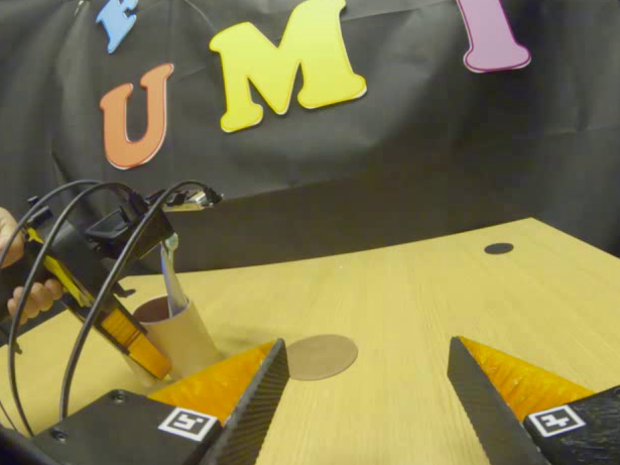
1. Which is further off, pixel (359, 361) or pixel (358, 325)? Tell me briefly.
Pixel (358, 325) sits farther back.
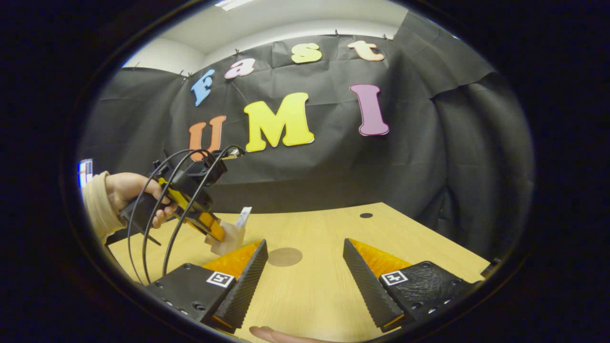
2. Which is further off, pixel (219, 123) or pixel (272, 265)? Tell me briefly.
Pixel (219, 123) sits farther back.
